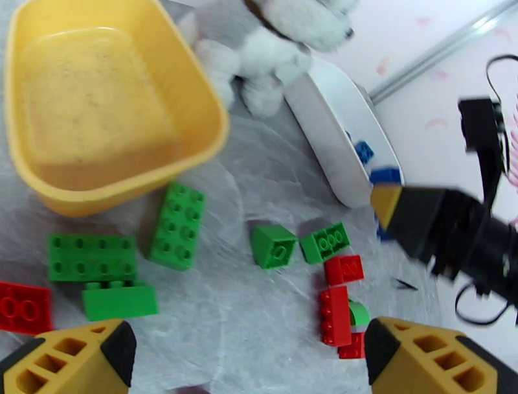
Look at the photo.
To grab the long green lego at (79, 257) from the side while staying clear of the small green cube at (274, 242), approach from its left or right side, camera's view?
left
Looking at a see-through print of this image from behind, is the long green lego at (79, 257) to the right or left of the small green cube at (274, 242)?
right
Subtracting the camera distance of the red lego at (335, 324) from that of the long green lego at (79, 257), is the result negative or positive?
negative
